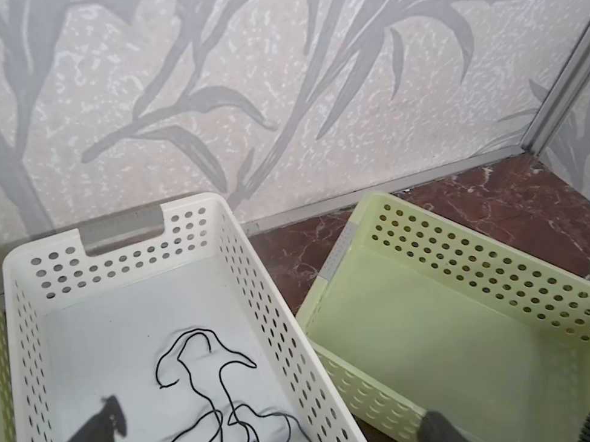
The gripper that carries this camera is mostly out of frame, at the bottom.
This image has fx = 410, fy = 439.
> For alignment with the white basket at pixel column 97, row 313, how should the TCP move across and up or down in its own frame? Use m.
Left: 0.169 metres, down: 0.192 metres
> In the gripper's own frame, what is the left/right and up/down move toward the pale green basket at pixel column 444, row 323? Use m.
Right: 0.201 metres, down: 0.224 metres
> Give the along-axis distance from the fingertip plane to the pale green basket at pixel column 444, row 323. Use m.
0.284 metres
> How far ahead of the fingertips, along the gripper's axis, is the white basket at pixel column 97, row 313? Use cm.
26.7 centimetres
